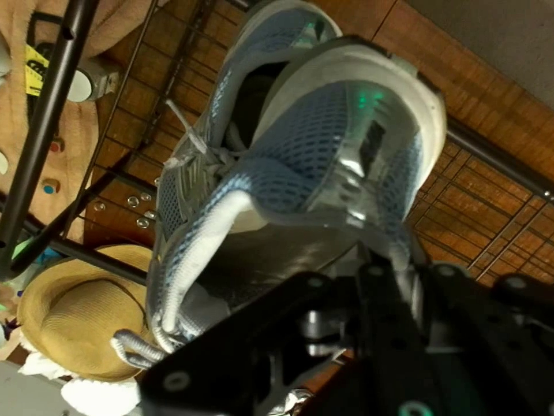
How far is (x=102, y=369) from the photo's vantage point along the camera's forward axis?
0.78 m

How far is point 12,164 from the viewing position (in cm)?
73.1

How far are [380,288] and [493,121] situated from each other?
66.8 centimetres

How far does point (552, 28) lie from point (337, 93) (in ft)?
4.93

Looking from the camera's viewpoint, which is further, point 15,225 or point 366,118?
point 15,225

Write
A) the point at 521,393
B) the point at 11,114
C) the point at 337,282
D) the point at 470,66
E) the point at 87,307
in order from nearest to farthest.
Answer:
the point at 521,393 < the point at 337,282 < the point at 470,66 < the point at 11,114 < the point at 87,307

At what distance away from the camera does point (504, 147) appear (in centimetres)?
69.2

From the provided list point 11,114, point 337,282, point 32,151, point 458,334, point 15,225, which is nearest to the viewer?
point 458,334

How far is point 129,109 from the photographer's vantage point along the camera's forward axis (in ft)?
2.23

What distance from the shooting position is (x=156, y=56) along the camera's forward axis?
63.9cm

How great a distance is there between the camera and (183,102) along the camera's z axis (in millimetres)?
668

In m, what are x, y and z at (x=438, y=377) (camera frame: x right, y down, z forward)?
(0.032, 0.033, 0.081)

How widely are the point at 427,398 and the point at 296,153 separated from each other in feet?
0.29

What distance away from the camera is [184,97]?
664 millimetres

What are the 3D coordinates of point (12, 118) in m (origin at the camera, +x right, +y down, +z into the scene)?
(-0.409, -0.139, 0.689)

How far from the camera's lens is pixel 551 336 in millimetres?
105

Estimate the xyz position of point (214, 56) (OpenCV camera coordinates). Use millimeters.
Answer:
(-91, -223, 633)

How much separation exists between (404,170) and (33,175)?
0.26 metres

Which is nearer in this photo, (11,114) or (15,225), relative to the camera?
(15,225)

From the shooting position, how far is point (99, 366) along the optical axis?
77.3 cm

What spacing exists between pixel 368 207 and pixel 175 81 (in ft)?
1.91

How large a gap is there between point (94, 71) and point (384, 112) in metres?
0.55

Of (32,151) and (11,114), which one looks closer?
(32,151)
